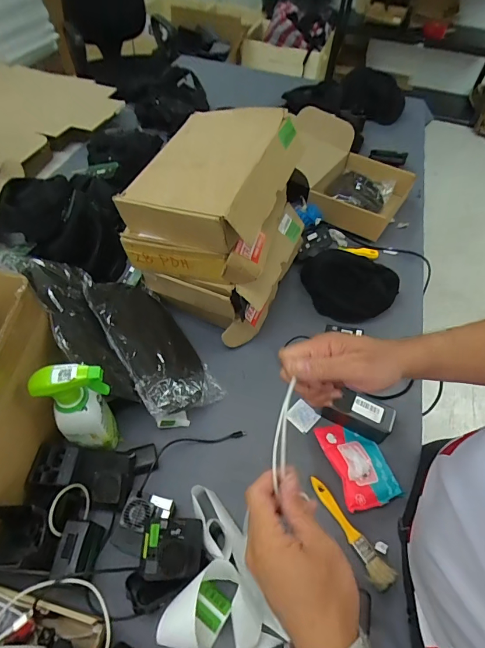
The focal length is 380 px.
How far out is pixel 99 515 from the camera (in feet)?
1.899

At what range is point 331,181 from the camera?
1.167 meters

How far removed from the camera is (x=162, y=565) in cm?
48.7

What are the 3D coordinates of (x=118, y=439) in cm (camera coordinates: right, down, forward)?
(-20.8, 19.3, 63.5)

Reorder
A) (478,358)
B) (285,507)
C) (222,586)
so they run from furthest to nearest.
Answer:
(222,586)
(478,358)
(285,507)

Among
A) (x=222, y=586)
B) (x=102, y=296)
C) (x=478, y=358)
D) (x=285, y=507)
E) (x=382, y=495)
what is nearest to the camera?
(x=285, y=507)

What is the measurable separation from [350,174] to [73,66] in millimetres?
1526

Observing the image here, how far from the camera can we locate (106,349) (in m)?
0.642

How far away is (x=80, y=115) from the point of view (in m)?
1.221

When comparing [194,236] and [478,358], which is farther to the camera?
[194,236]

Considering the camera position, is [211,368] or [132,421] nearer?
[132,421]

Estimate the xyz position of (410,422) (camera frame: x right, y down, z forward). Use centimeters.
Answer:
(30.5, 17.8, 69.0)

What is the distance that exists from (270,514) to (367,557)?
0.343 metres

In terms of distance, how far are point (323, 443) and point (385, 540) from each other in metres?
0.165

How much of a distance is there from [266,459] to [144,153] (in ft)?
2.928

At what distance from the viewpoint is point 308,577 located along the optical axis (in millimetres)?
289

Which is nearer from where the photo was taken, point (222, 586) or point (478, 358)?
point (478, 358)

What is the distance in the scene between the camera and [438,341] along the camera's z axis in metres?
0.394

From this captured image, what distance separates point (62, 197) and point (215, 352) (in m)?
0.446

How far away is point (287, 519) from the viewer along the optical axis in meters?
0.321

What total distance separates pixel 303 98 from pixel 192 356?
1444 millimetres

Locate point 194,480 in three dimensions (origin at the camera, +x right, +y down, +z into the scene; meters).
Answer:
(-0.079, 0.255, 0.622)

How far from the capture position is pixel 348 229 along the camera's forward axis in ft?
3.232
